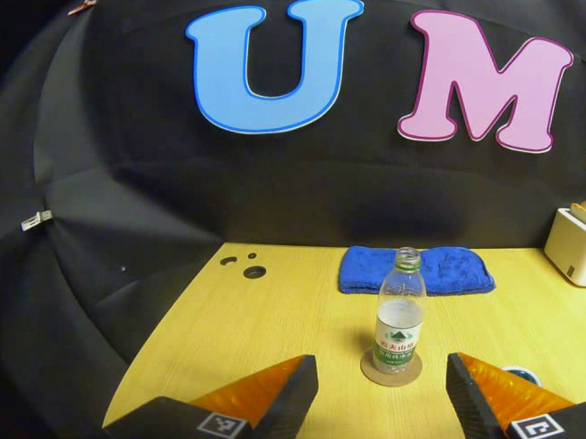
Guess how far the wooden table seen at (261, 323) is from the lens.
Answer:
About 511 mm
How much farther from the camera is the round brown coaster seen at (393, 379) than pixel (471, 363)?
Answer:
About 235 mm
Quick one: depth of the white toaster seen at (584, 244)?
Answer:
About 403 mm
Which object has the greater depth, pixel (370, 364) or pixel (444, 150)?
Answer:
Pixel (444, 150)
